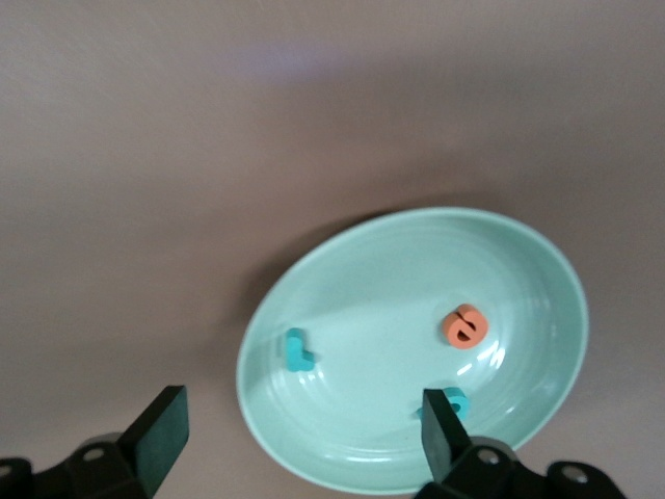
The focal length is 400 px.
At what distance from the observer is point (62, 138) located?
0.177 meters

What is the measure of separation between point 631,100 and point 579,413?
0.216 metres

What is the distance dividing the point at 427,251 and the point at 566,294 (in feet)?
0.266

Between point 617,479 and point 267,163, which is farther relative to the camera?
point 617,479

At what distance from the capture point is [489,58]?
18.4 cm

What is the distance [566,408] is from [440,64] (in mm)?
254

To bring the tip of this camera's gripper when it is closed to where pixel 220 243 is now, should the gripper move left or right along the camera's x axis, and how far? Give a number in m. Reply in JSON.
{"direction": "left", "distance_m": 0.048}

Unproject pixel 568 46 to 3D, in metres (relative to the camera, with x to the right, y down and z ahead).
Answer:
(0.109, -0.096, 0.186)

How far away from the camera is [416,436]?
0.889ft

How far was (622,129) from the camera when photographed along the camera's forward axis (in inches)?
8.11

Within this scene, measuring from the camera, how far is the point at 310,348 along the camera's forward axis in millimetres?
233

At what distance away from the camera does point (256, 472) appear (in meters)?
0.277

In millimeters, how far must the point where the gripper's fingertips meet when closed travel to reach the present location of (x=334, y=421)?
105

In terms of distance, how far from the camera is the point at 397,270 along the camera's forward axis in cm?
22.0

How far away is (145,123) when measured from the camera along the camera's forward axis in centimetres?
17.8

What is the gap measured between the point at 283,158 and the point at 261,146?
0.012 meters

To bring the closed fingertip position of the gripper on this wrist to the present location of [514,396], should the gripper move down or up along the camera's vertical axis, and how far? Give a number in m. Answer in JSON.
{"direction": "down", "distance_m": 0.034}

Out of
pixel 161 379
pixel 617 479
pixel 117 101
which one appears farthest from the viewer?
pixel 617 479

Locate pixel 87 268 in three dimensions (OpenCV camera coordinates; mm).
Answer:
(-125, 9, 203)

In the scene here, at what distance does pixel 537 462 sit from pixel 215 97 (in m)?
0.339

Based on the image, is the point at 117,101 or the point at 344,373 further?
the point at 344,373

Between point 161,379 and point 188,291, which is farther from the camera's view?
point 161,379

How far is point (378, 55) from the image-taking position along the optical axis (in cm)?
17.8

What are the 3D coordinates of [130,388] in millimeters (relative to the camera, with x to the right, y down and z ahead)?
(-121, 81, 236)

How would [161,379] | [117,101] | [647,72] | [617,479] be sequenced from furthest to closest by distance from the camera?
[617,479], [161,379], [647,72], [117,101]

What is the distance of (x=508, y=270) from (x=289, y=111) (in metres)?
0.146

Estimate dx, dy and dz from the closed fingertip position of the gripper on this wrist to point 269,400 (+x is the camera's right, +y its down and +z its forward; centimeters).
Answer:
(-2.7, 2.8, 7.0)
